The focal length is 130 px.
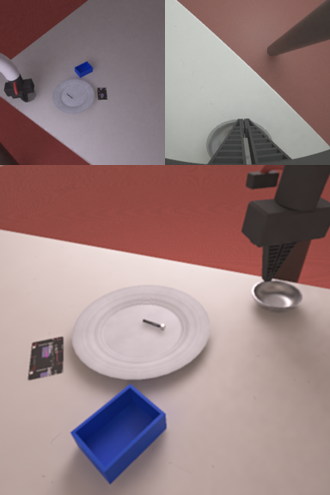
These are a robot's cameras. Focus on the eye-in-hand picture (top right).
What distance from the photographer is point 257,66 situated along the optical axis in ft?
3.289

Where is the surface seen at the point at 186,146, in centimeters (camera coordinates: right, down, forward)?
(-9.9, 11.0, 19.2)

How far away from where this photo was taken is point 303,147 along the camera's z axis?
0.195 m

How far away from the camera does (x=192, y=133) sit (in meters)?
0.188

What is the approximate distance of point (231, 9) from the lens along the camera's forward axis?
3.083ft

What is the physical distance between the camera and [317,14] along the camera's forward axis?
25.0cm

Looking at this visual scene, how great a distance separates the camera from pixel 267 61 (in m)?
0.999

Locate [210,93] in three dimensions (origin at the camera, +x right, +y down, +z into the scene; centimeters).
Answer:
(-5.2, 1.6, 18.0)

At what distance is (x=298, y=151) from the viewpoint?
196 mm

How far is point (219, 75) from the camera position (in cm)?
17.8

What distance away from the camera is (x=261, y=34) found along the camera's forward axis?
3.189 feet
